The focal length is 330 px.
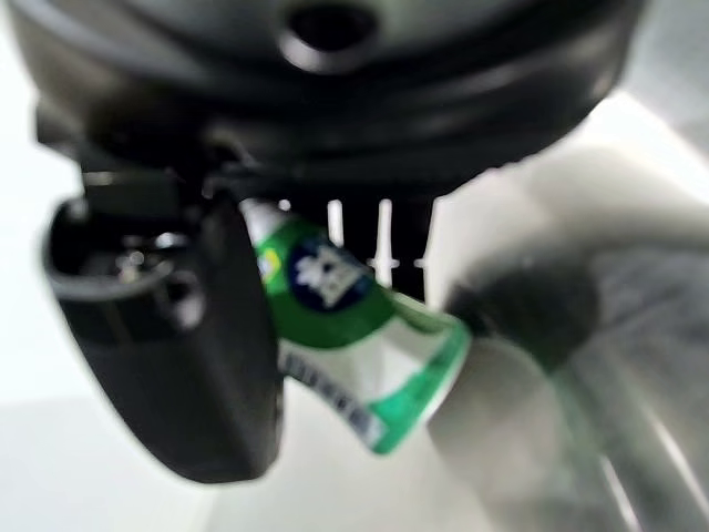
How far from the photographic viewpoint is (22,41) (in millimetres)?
42

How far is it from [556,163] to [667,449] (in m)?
0.11

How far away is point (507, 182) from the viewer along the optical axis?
0.17 m

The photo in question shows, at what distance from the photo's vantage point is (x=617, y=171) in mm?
116

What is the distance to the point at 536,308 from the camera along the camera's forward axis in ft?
0.42

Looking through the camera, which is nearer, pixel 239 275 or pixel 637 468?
pixel 239 275

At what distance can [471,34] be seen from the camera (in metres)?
0.04

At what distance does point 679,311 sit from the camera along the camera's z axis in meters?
0.09

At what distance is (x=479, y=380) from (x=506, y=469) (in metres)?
0.03

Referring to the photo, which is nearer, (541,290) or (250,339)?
(250,339)

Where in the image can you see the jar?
[334,300]

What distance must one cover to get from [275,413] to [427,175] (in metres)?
0.06

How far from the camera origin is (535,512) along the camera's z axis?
10.4cm

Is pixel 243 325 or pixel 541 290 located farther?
pixel 541 290

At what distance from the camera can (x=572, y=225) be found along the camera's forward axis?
0.13 m

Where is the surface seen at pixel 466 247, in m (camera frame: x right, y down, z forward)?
(0.063, -0.016, 0.183)

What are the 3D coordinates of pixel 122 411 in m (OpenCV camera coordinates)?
(-0.041, 0.024, 0.061)

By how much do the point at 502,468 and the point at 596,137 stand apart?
12.6 centimetres
